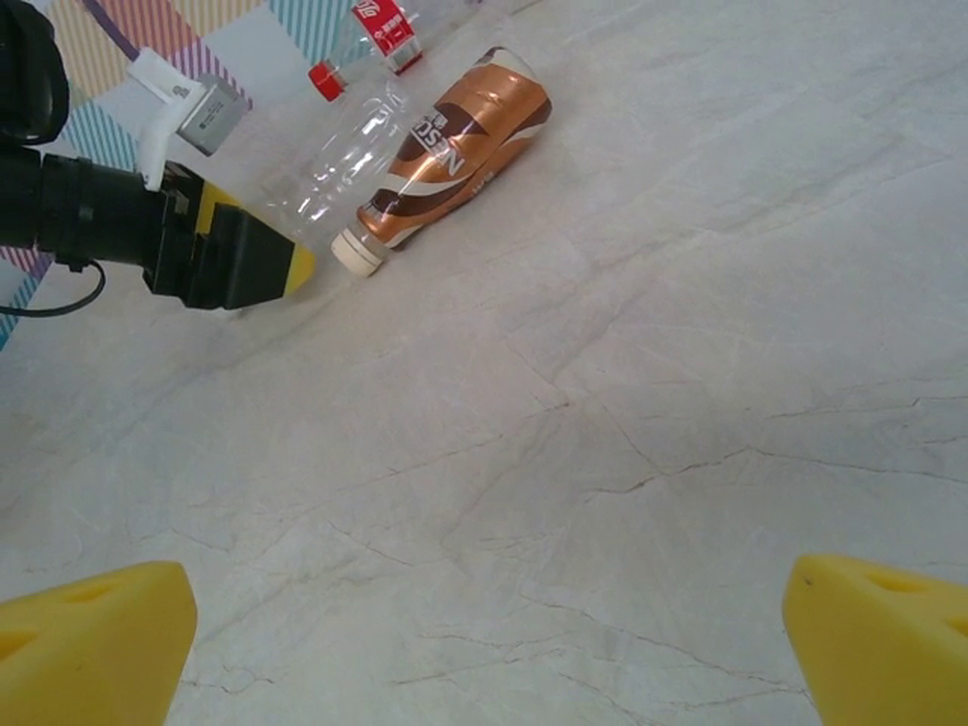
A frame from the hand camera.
How far does the camera sit from the brown bottle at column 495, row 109?
Answer: 0.349 m
Q: lateral offset of the brown bottle from the end effector's fingertips.
Answer: 0.008 m right
To center the gripper's aim on the brown bottle, which vertical direction in the camera picture?
Answer: up
